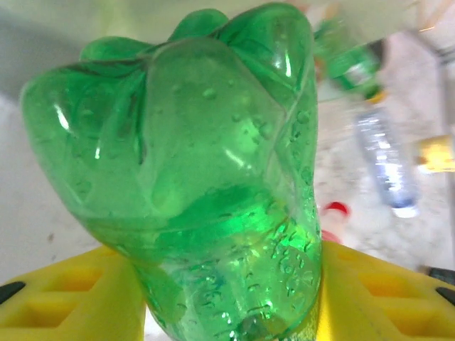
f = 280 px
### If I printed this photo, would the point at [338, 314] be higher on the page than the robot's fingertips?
No.

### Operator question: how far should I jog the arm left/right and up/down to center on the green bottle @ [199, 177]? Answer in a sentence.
You'd go 0.7 cm left and 4.1 cm up.

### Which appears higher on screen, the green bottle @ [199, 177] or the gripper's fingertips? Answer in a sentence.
In the photo, the green bottle @ [199, 177] appears higher than the gripper's fingertips.

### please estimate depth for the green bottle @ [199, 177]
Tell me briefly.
Close to 6.1 cm.

